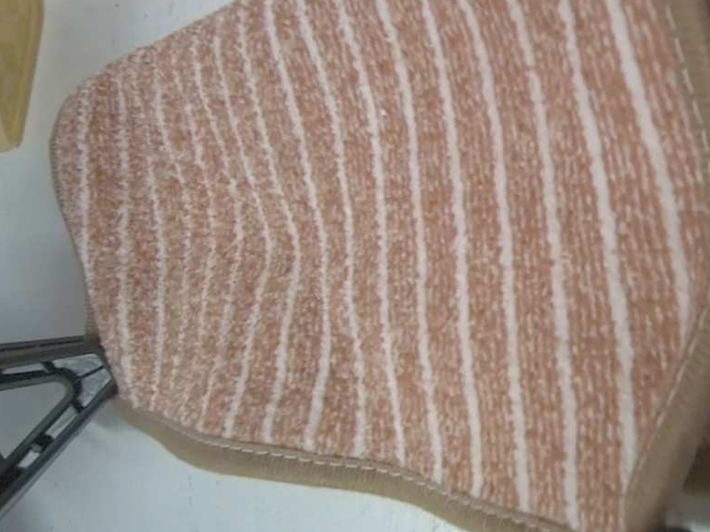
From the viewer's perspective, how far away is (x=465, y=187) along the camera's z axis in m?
0.114

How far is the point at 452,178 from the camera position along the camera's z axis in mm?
117

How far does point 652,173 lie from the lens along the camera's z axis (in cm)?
8.1

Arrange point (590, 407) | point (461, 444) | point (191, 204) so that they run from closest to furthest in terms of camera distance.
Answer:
point (590, 407), point (461, 444), point (191, 204)

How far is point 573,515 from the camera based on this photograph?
0.337 ft

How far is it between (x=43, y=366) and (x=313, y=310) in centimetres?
17.9

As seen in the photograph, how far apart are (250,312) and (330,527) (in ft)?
0.193

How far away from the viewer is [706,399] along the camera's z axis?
8.0cm

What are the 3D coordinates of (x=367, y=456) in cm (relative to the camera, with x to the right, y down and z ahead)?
(0.5, 4.0, 15.1)

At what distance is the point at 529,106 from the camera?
3.86 inches

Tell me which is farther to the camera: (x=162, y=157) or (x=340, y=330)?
(x=162, y=157)

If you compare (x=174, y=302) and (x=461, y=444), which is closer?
(x=461, y=444)

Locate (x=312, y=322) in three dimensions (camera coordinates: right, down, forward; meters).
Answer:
(-0.008, 0.012, 0.164)

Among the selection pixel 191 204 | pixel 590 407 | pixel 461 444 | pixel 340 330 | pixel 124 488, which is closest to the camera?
pixel 590 407

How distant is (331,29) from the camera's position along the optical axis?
0.461 feet

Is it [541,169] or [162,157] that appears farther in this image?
[162,157]

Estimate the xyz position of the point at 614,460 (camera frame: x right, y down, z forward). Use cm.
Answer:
(4.0, 2.9, 9.4)

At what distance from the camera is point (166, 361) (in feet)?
0.748

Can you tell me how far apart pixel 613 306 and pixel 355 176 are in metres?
0.070

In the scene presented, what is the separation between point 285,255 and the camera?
0.562 ft

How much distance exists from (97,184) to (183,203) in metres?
0.055

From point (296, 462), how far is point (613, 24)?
13.1 cm
